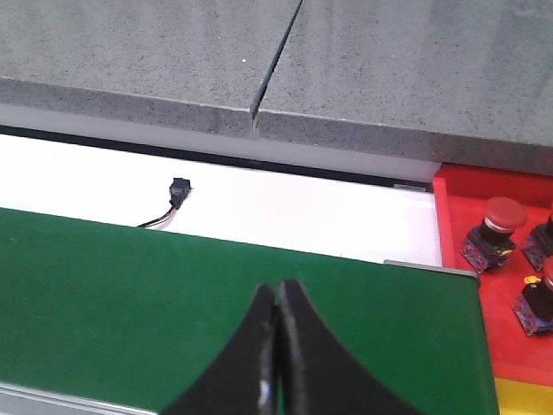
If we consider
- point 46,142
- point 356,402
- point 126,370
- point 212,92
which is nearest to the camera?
point 356,402

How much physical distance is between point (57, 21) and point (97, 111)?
8.19 inches

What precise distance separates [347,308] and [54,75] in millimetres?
439

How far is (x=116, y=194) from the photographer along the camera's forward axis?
52.2 centimetres

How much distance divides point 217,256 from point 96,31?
1.391 feet

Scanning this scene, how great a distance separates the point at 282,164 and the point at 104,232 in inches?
9.73

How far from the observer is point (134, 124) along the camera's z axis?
1.787ft

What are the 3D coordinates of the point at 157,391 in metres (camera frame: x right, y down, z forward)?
(-0.080, 0.123, 0.297)

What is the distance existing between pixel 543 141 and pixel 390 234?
0.18m

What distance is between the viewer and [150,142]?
567 millimetres

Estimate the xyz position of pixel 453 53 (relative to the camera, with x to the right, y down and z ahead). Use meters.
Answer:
(0.236, -0.206, 0.584)

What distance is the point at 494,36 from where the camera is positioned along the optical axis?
624 millimetres

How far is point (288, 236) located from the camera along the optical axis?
18.94 inches

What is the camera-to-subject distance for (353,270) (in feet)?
1.20

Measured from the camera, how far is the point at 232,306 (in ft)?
1.12

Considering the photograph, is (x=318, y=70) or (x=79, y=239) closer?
(x=79, y=239)

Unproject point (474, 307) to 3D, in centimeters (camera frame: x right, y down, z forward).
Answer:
(15.5, 7.8, 34.7)

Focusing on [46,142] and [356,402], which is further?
[46,142]

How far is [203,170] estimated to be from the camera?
1.818 ft

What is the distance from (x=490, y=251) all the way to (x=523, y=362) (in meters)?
0.10

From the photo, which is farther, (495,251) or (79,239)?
(495,251)

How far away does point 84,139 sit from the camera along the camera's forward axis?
591 millimetres

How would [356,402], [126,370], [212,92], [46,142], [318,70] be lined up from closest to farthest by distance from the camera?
[356,402], [126,370], [212,92], [318,70], [46,142]
